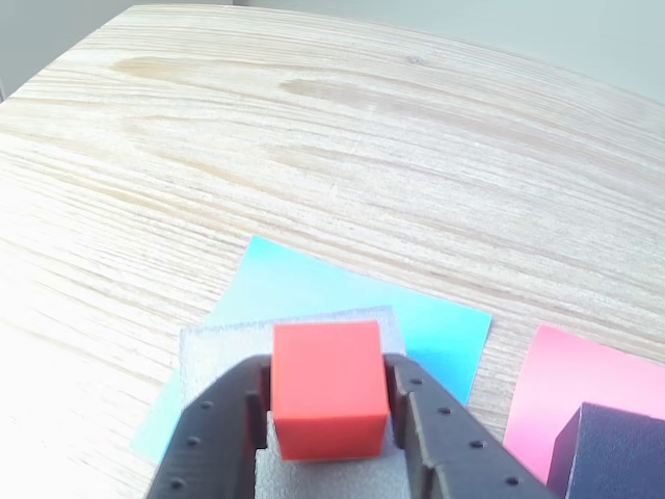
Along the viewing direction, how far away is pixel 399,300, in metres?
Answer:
0.241 meters.
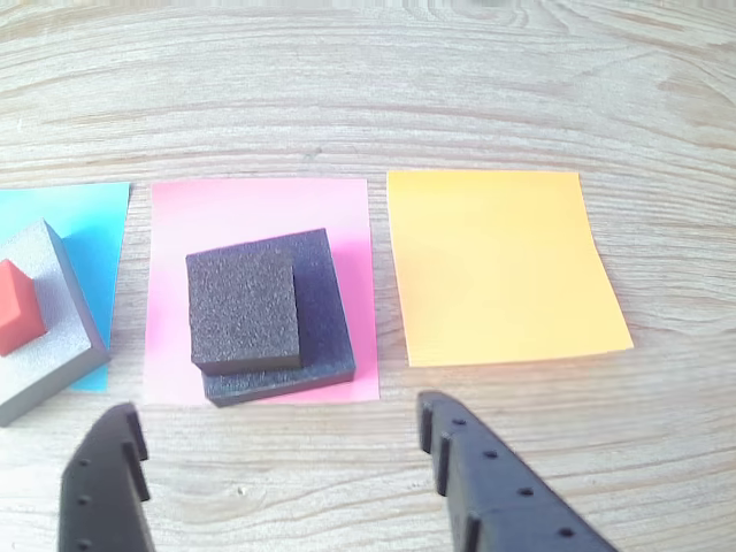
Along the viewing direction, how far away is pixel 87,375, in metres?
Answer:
0.273 meters.
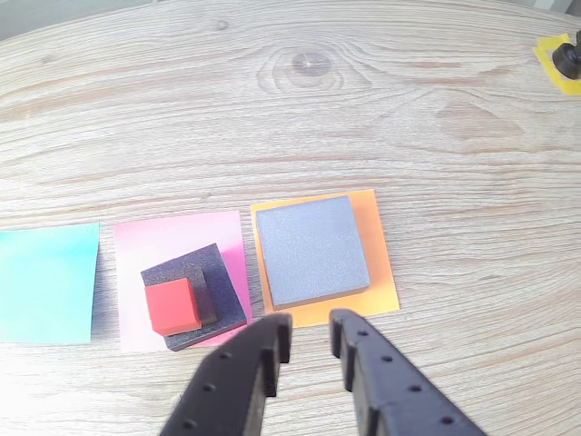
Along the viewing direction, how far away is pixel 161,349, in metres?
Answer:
0.324 meters.
